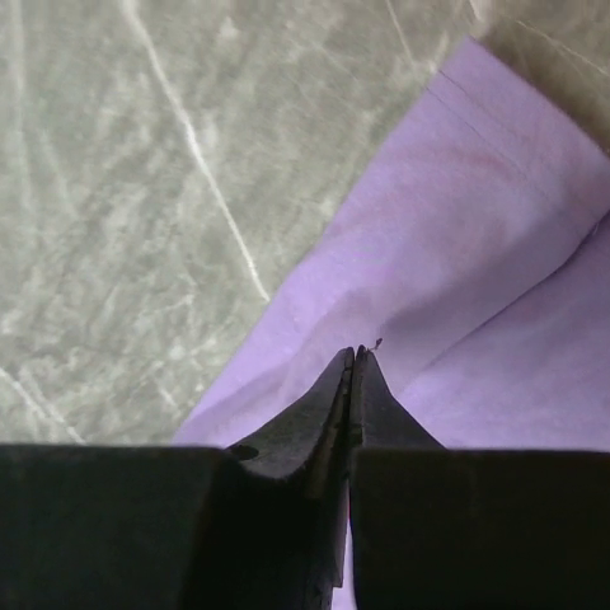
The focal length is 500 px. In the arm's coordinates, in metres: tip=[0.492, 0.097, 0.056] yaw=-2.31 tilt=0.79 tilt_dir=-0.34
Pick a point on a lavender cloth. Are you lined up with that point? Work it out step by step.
Lavender cloth: pixel (548, 311)
Where the gripper would land, going straight down: (398, 337)
Error right in the image ≈ 0.052 m
Error up in the image ≈ 0.013 m
Image right, in the arm's axes = (cos(yaw), sin(yaw)) = (cos(-2.31), sin(-2.31)) = (-0.674, -0.739)
Image up, in the arm's axes = (-sin(yaw), cos(yaw)) = (0.739, -0.674)
Move = error right × image right + error up × image up = 0.052 × (-0.674, -0.739) + 0.013 × (0.739, -0.674) = (-0.025, -0.047) m
Target = tip + move = (0.492, 0.097) + (-0.025, -0.047) = (0.467, 0.050) m
Length of the move = √((-0.025)² + (-0.047)²) = 0.053 m
Lined up (within 0.02 m)? 0.053 ≥ 0.02, so no
